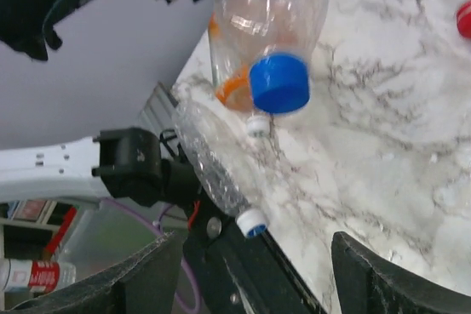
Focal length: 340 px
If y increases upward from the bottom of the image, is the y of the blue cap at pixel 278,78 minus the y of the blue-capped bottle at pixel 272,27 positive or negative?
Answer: negative
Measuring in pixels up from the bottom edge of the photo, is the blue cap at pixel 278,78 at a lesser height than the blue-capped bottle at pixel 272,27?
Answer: yes
